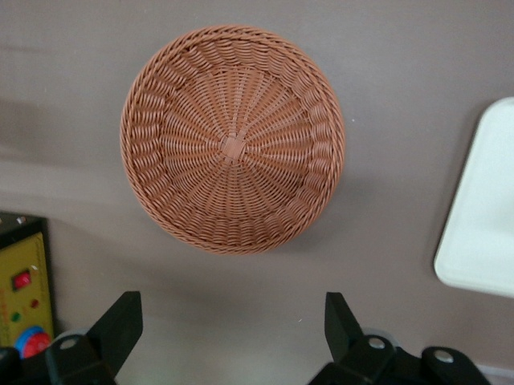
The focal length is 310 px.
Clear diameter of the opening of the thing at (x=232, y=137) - 0.274 m
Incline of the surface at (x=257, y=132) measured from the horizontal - 1°
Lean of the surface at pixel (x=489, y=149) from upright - 89°
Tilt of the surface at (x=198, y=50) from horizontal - 57°
